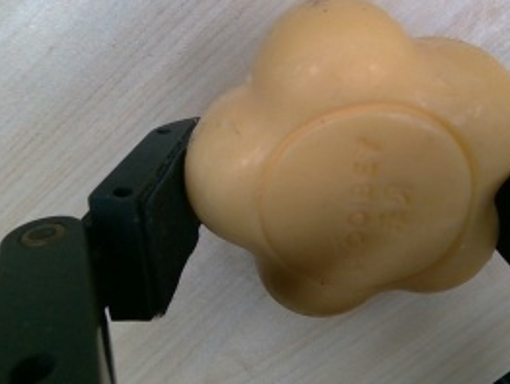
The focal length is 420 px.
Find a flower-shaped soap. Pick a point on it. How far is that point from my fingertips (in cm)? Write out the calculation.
Where the fingertips would meet: at (349, 157), depth ≈ 11.2 cm
Flower-shaped soap: at (355, 154), depth ≈ 7.1 cm
Ahead = object depth − fingertip depth = 7.1 − 11.2 = -4.1 cm
Right of the fingertips ≈ -0.3 cm
Down from the fingertips ≈ -0.1 cm
Total distance = √(ahead² + right² + down²) = √((-4.1)² + (-0.3)² + (-0.1)²) = 4.1 cm
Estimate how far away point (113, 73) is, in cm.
11.8
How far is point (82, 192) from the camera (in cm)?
12.6
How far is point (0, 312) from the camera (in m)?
0.054
